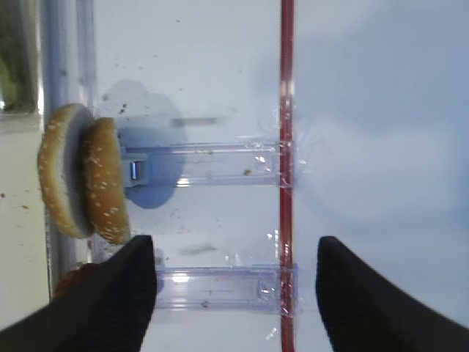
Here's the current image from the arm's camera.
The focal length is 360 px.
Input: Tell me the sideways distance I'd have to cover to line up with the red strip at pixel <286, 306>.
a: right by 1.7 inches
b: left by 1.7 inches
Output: a: right by 1.7 inches
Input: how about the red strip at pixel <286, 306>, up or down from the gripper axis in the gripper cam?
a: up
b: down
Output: b: down
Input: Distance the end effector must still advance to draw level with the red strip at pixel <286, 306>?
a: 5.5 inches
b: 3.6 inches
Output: a: 5.5 inches
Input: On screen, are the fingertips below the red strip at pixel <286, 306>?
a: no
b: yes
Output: a: no
